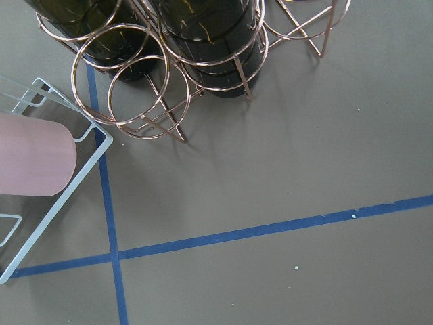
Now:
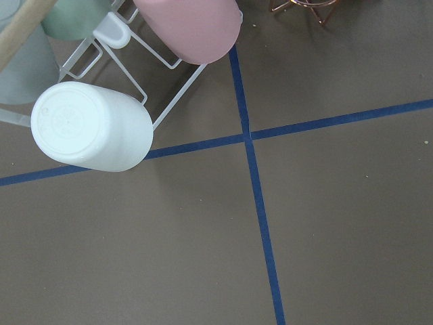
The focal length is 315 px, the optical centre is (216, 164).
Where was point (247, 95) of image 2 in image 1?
[116, 213]
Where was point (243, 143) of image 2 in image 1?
[110, 263]
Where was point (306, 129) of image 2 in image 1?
[171, 250]
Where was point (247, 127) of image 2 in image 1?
[115, 246]
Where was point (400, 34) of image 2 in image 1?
[265, 150]
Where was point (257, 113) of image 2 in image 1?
[124, 232]
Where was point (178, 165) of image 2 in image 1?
[51, 284]
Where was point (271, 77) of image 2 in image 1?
[138, 195]
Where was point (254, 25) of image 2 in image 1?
[123, 144]
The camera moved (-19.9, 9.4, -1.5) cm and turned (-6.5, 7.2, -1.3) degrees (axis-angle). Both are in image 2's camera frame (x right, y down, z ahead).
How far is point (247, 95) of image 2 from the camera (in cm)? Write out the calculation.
Match in image 1: (116, 213)
Lens distortion: small
Corrected for the turn = (116, 213) rotated by (6.5, -7.2, 1.3) degrees = (71, 176)
Shift in x = 71 - 247 = -176 px
Pixels from centre = 71 - 216 = -145 px
Depth = (focal length * move right - pixels from centre * move ahead) / shift = (315 * (-19.9) - (-145) * (-1.5)) / (-176) = (-6268.5 - 217.5) / (-176) = -6486 / (-176) = 36.9 cm
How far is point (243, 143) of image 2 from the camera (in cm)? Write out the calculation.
Match in image 1: (110, 263)
Lens distortion: small
Corrected for the turn = (110, 263) rotated by (6.5, -7.2, 1.3) degrees = (66, 226)
Shift in x = 66 - 243 = -177 px
Pixels from centre = 66 - 216 = -150 px
Depth = (focal length * move right - pixels from centre * move ahead) / shift = (315 * (-19.9) - (-150) * (-1.5)) / (-177) = (-6268.5 - 225) / (-177) = -6493.5 / (-177) = 36.7 cm
